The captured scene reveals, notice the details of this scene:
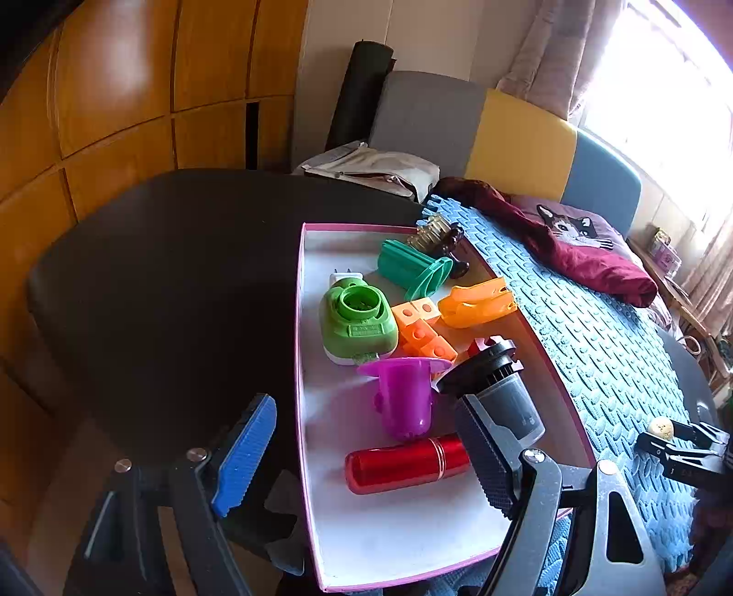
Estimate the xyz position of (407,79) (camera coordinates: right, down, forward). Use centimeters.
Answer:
(15.9, -88.9, 74.8)

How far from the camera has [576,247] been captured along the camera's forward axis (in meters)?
0.406

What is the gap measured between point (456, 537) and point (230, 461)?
13.4 centimetres

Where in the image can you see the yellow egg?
[660, 427]

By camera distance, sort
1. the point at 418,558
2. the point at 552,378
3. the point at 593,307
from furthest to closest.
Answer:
the point at 593,307, the point at 552,378, the point at 418,558

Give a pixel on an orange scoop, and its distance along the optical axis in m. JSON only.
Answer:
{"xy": [477, 303], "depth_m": 0.217}

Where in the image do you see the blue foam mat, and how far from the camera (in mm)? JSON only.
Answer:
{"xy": [596, 330], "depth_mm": 283}

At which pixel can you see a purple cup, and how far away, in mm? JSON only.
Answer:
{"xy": [406, 399], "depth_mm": 147}

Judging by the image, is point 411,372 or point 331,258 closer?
point 411,372

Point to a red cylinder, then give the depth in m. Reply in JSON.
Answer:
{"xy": [406, 464], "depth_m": 0.128}

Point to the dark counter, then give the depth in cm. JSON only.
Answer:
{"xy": [174, 275], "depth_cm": 25.7}

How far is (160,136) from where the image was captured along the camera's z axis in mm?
526

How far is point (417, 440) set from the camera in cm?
14.4

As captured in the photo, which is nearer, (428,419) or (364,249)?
(428,419)

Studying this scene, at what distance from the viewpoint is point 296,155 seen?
126.7 cm

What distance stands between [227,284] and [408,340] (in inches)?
7.25

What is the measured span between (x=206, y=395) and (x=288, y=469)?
3.12 inches

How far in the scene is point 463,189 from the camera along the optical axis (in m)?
0.647

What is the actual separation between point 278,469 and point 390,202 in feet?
1.417

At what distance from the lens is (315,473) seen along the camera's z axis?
0.461 ft

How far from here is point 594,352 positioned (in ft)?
0.824

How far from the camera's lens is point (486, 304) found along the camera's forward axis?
0.708 feet

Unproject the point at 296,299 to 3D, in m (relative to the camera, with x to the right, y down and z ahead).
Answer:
(-0.048, -0.015, 0.194)
